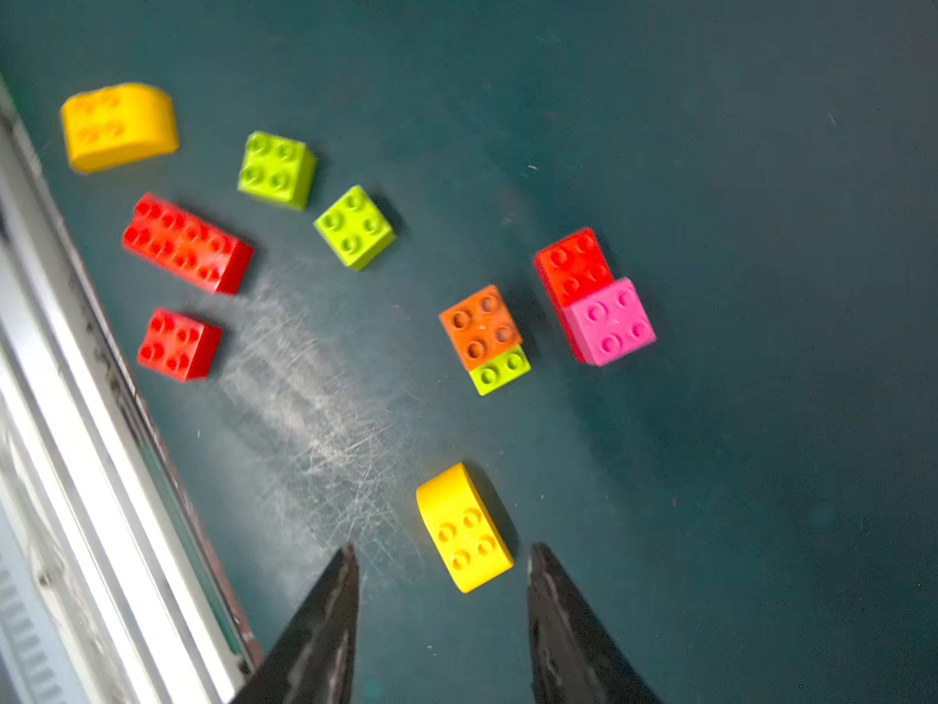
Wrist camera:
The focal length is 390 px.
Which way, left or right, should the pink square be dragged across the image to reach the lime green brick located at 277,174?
left
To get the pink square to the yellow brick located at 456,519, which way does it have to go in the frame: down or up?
down
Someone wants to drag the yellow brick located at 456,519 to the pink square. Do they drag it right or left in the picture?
right
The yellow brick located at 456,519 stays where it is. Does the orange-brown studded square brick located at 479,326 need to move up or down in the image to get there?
down
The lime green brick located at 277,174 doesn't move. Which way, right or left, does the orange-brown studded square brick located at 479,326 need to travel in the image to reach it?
left
